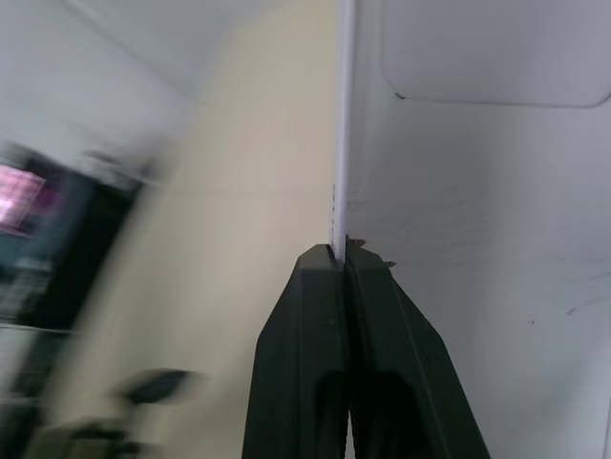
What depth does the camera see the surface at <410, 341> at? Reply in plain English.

The surface at <410, 341> has a depth from the camera of 6.3 cm.

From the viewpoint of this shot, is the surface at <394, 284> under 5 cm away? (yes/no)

No.

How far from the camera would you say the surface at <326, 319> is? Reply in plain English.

The z-distance from the camera to the surface at <326, 319> is 6.6 cm.

